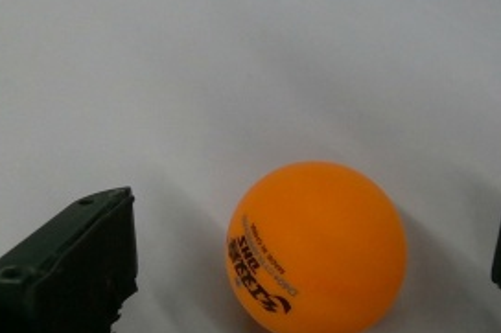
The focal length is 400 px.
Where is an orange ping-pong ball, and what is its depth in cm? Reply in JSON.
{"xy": [317, 251], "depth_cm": 7.5}
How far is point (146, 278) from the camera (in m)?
0.108
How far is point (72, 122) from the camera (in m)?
0.127
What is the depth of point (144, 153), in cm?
12.1
